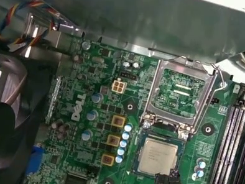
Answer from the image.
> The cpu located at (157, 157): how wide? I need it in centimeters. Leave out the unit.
3.3
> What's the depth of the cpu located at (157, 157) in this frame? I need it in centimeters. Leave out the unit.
22.2
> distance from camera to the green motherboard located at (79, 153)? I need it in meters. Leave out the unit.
0.229
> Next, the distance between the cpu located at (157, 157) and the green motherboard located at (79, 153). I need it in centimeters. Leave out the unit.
7.3
